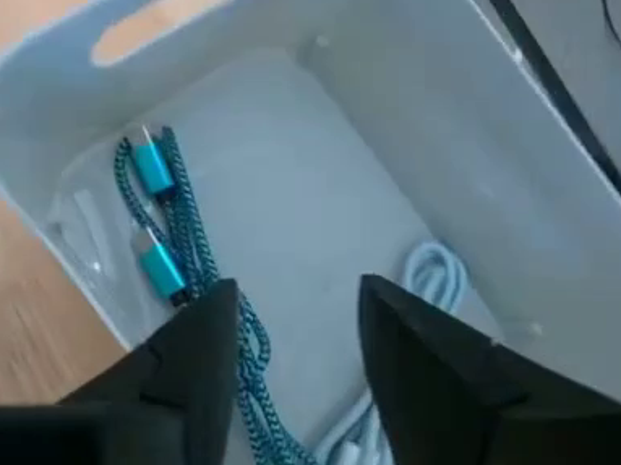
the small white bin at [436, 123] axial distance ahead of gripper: 96 millimetres
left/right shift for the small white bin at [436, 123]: 60 millimetres right
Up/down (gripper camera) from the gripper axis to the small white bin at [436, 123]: up
